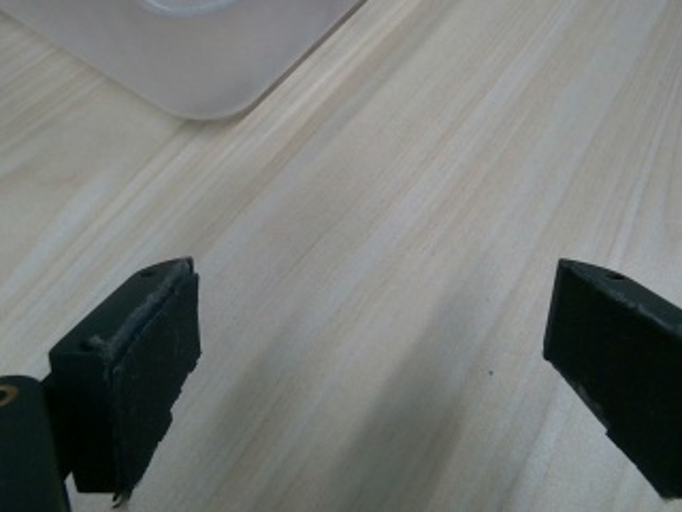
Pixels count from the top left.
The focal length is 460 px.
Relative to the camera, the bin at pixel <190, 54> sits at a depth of 12.5 centimetres.
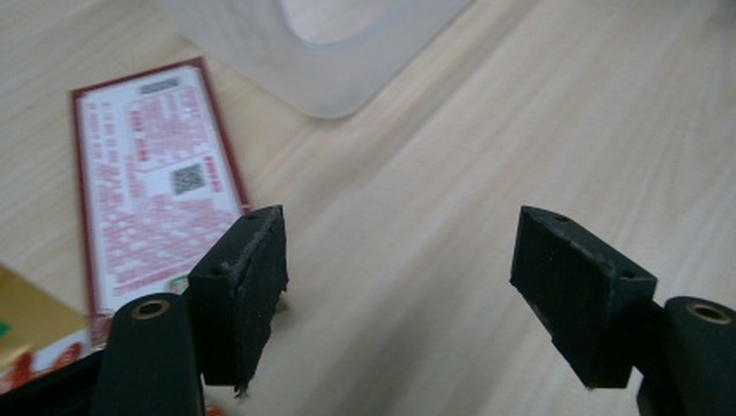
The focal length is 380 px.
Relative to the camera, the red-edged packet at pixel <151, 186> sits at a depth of 15.4 centimetres.
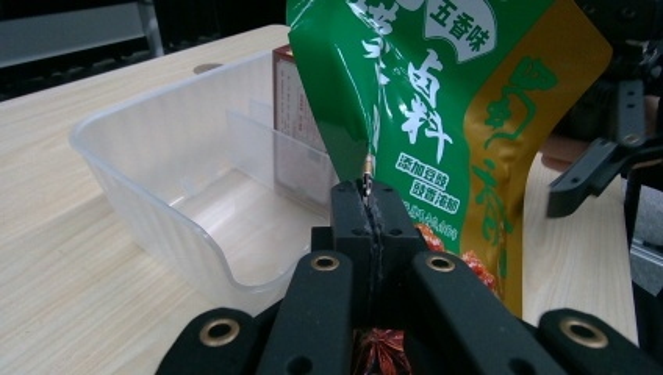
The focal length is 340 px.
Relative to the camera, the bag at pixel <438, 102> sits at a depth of 14.2 centimetres.
